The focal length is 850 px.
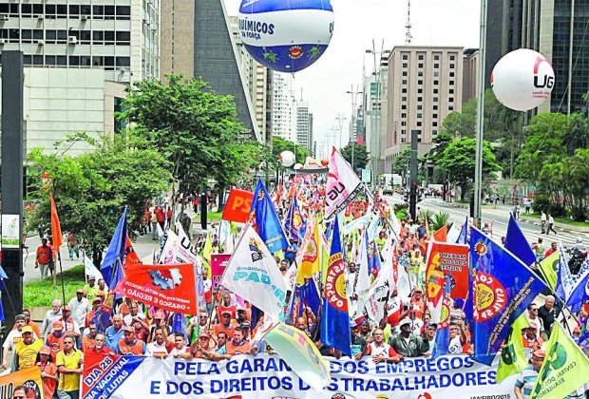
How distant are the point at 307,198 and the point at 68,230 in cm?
2166

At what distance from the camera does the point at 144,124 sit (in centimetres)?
3341

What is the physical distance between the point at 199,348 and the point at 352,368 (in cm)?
182

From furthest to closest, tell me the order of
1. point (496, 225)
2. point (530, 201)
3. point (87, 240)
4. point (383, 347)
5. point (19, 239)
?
1. point (530, 201)
2. point (496, 225)
3. point (87, 240)
4. point (19, 239)
5. point (383, 347)

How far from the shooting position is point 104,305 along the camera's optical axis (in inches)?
458

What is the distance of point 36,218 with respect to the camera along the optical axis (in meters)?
21.1

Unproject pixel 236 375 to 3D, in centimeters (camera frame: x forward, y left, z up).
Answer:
(985, 68, -205)

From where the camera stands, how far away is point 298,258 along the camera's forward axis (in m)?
11.8

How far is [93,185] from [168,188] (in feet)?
11.7

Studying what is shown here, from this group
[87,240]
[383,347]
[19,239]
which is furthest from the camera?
[87,240]

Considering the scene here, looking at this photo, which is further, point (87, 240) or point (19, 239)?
point (87, 240)

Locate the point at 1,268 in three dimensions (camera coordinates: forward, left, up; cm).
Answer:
(1332, 461, -108)

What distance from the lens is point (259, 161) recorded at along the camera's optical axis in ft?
240

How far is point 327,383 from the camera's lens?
31.7 ft

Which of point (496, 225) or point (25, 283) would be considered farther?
point (496, 225)

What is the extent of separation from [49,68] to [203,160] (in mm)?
20072

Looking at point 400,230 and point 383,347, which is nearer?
point 383,347

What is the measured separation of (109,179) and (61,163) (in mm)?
2121

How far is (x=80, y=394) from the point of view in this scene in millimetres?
9773

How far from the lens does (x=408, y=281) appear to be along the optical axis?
14.8 m

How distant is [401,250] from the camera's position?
19.9 meters

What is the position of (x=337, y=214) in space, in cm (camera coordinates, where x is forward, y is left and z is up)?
(1458, -74, -25)

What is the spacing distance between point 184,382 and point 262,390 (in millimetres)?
909
